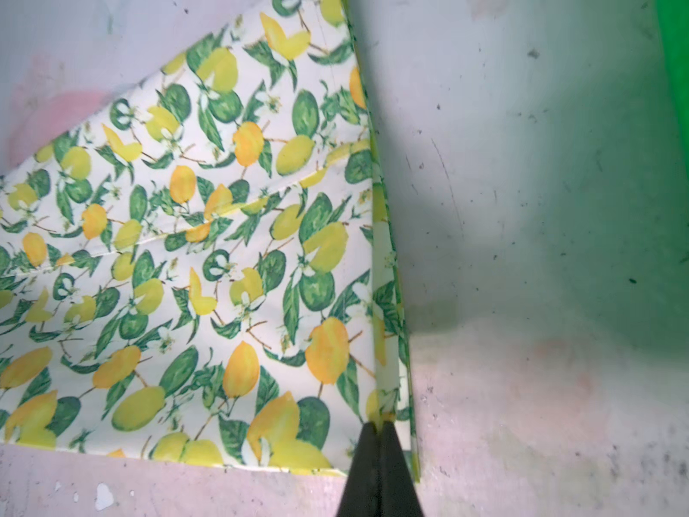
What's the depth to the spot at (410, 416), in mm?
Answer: Its depth is about 140 millimeters.
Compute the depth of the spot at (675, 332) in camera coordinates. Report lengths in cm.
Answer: The depth is 10.3 centimeters.
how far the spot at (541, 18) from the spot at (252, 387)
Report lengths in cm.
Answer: It's about 21.1 centimeters.
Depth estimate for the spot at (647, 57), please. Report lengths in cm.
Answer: Roughly 11.4 centimeters.
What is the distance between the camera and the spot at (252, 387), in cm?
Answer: About 13.9 centimeters.
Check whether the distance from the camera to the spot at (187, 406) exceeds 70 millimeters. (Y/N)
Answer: Y
